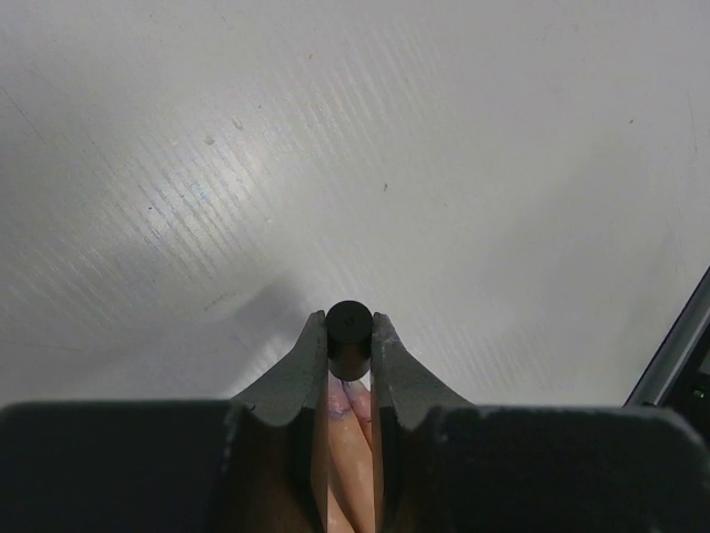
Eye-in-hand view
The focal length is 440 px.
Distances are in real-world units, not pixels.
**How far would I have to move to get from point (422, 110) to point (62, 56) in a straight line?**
~134 mm

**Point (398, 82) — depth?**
~186 mm

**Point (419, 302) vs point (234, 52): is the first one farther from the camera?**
yes

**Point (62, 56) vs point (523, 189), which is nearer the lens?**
point (62, 56)

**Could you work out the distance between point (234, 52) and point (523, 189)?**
~163 mm

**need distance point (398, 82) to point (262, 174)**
~75 mm

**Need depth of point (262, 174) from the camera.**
~158 mm

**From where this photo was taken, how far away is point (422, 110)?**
~194 mm

